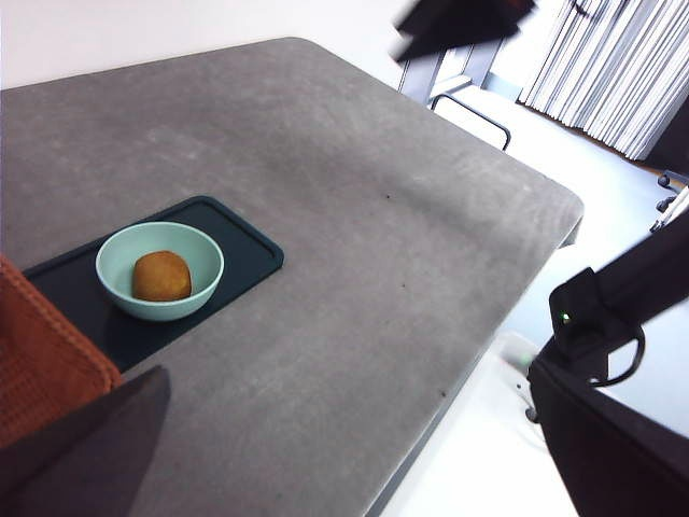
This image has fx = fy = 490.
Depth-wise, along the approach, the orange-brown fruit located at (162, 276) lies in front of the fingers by 14 in.
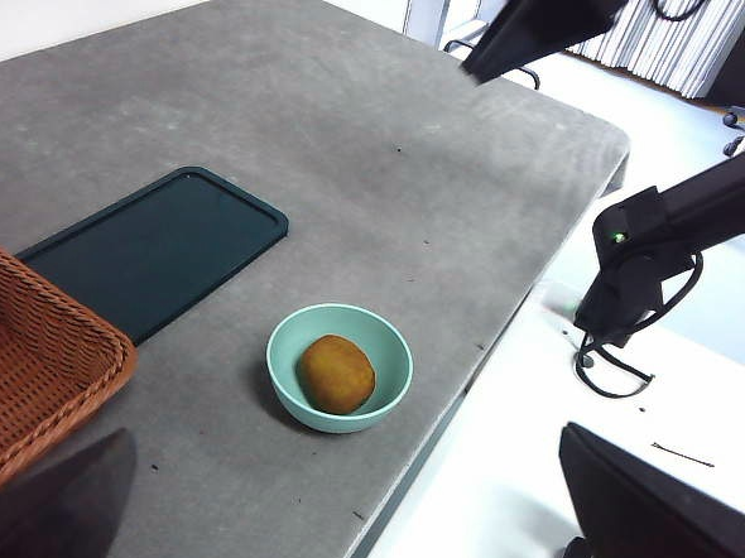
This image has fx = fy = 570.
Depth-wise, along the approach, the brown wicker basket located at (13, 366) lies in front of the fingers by 12 in.
